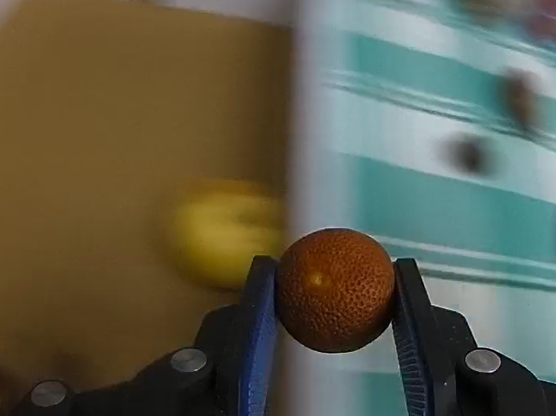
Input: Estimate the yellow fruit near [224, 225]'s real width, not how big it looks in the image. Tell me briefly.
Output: Around 6.6 centimetres across.
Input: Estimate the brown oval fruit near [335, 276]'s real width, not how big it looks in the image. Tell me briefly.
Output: Around 2.9 centimetres across.
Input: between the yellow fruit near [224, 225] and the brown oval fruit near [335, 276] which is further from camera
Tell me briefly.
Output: That's the yellow fruit.
